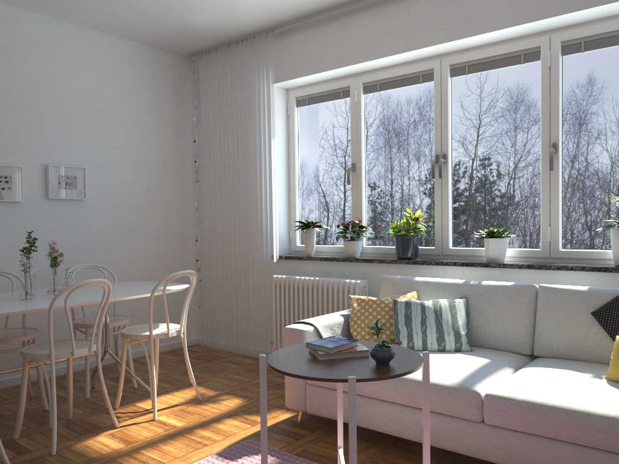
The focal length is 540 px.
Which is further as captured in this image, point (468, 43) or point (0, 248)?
point (0, 248)

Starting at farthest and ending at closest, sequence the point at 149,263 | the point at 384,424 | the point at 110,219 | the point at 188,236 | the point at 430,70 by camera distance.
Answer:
the point at 188,236, the point at 149,263, the point at 110,219, the point at 430,70, the point at 384,424

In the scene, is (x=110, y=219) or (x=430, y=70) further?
(x=110, y=219)

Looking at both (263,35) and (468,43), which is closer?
(468,43)

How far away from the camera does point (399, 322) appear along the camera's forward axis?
3.20 metres

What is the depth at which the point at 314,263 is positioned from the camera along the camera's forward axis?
4.49 metres

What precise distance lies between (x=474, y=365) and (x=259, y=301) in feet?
7.95

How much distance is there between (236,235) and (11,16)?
2.47 meters

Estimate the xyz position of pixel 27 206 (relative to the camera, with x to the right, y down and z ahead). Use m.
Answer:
(-2.21, -0.27, 4.19)

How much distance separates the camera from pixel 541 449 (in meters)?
2.28

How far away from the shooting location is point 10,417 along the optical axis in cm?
342

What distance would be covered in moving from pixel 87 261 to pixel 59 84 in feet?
4.84

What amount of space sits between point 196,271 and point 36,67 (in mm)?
2310

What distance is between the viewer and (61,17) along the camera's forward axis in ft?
14.3

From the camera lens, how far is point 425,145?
13.4ft

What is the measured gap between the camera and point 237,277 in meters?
4.97

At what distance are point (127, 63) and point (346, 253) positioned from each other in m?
2.65

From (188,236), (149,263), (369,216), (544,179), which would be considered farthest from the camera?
(188,236)

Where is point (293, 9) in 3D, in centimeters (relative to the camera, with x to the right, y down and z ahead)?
(-13, -183, 425)

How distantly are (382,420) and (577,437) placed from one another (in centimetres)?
94

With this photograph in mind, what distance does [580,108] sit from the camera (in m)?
3.42

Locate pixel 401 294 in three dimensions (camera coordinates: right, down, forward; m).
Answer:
(0.61, 0.35, 3.56)

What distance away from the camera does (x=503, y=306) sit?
3.13 metres
